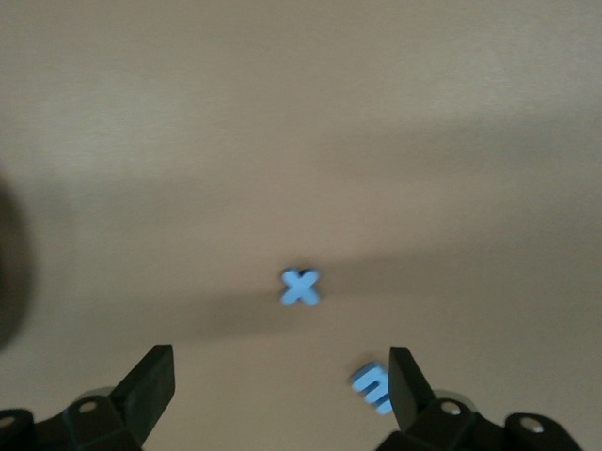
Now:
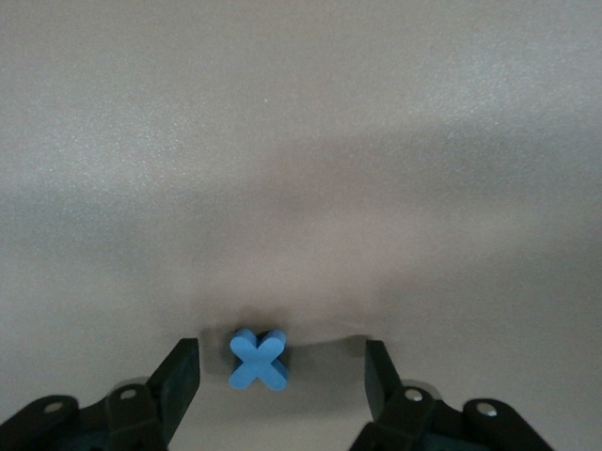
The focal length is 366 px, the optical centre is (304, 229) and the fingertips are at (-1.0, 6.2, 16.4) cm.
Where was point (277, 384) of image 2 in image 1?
[312, 302]
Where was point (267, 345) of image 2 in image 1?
[306, 277]
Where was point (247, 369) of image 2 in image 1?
[292, 292]
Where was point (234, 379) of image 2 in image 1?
[284, 298]
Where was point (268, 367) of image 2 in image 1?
[306, 290]
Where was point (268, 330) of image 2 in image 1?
[306, 268]
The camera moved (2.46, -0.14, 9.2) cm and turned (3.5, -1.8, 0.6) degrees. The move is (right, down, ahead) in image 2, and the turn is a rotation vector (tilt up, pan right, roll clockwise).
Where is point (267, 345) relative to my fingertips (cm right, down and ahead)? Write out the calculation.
In image 1: (306, 277)
Lens distortion: small
Without the rotation = (306, 277) rotated by (-3.5, 1.8, -0.6) degrees = (318, 300)
Parallax in x = 318 − 267 = 51 px
Pixels from centre = 318 − 304 = 14 px
Depth = (focal length × move right − pixels from centre × move ahead) ÷ parallax = (366 × 2.46 − 14 × 9.2) ÷ 51 = (900.36 − 128.8) ÷ 51 = 771.56 ÷ 51 = 15.1 cm
Right of the camera = (x − centre x) × depth ÷ focal length = (267 − 304) × 15.1 ÷ 366 = -1.5 cm
Down from the camera = (y − centre y) × depth ÷ focal length = (345 − 229) × 15.1 ÷ 366 = 4.8 cm
Offset = (right, down, depth) − fingertips = (-1.5, 4.8, 15.1) − (-1.0, 6.2, 16.4) = (-0.5, -1.4, -1.3) cm
Between the fingers? maybe
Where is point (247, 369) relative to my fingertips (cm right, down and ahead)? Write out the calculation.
In image 1: (292, 292)
Lens distortion: small
Without the rotation = (292, 292) rotated by (-3.5, 1.8, -0.6) degrees = (304, 315)
Parallax in x = 304 − 247 = 57 px
Pixels from centre = 304 − 304 = 0 px
Depth = (focal length × move right − pixels from centre × move ahead) ÷ parallax = (366 × 2.46 − 0 × 9.2) ÷ 57 = (900.36 − 0) ÷ 57 = 900.36 ÷ 57 = 15.8 cm
Right of the camera = (x − centre x) × depth ÷ focal length = (247 − 304) × 15.8 ÷ 366 = -2.5 cm
Down from the camera = (y − centre y) × depth ÷ focal length = (369 − 229) × 15.8 ÷ 366 = 6.0 cm
Offset = (right, down, depth) − fingertips = (-2.5, 6.0, 15.8) − (-1.0, 6.2, 16.4) = (-1.5, -0.2, -0.6) cm
Between the fingers? yes
